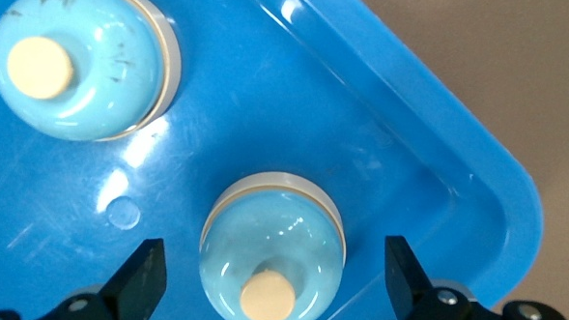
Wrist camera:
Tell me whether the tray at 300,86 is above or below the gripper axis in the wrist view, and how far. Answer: For the arm to point straight at the tray at 300,86, its up/down shift in the gripper's own frame is 2.7 inches up.
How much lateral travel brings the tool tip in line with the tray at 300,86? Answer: The side-to-side move that centers the gripper on the tray at 300,86 is 0.4 inches to the right.
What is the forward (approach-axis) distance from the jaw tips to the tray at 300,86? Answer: Along where the gripper points, the separation between its tips and the tray at 300,86 is 0.2 inches.
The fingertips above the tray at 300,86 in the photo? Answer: No.
